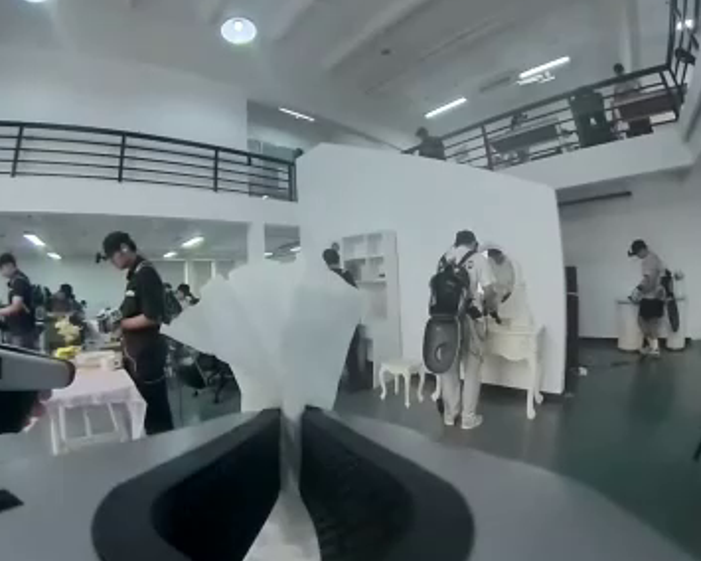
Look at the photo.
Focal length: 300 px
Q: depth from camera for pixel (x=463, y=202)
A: 128.9 in
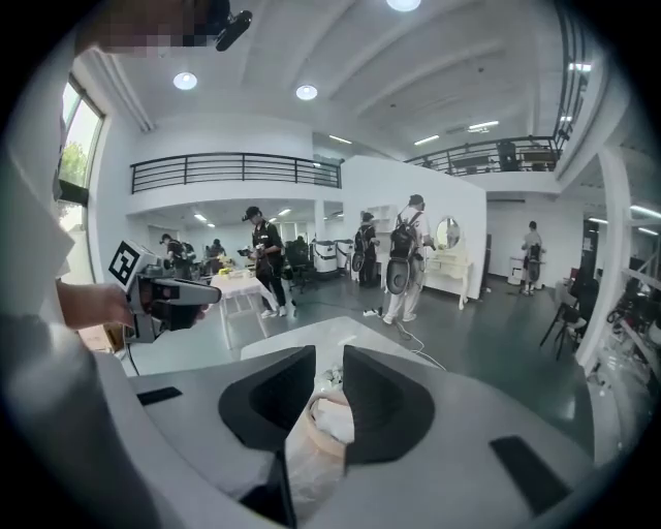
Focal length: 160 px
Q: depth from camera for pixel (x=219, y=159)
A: 115.6 in
